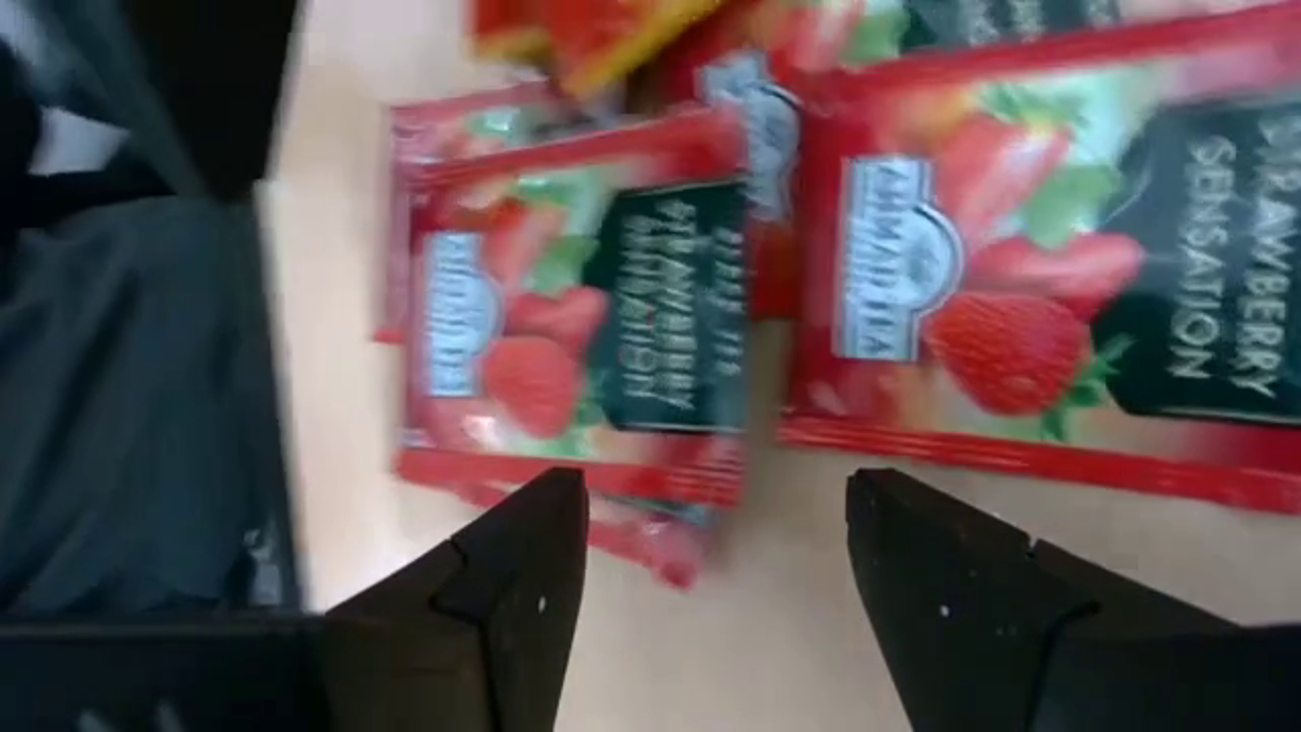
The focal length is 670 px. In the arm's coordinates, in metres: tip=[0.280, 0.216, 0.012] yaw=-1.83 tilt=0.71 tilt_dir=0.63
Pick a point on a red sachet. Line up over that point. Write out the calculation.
Red sachet: pixel (580, 328)
Where the gripper would land: (719, 482)
Offset right in the image ≈ -0.028 m
Offset up in the image ≈ 0.027 m
Image right, in the arm's axes = (cos(yaw), sin(yaw)) = (cos(-1.83), sin(-1.83)) = (-0.256, -0.967)
Image up, in the arm's axes = (-sin(yaw), cos(yaw)) = (0.967, -0.256)
Move = offset right × image right + offset up × image up = -0.028 × (-0.256, -0.967) + 0.027 × (0.967, -0.256) = (0.033, 0.020) m
Goal = tip + move = (0.280, 0.216) + (0.033, 0.020) = (0.313, 0.236) m
Length of the move = √(0.033² + 0.020²) = 0.039 m
Lined up before moving (within 0.02 m)? 0.039 ≥ 0.02, so no
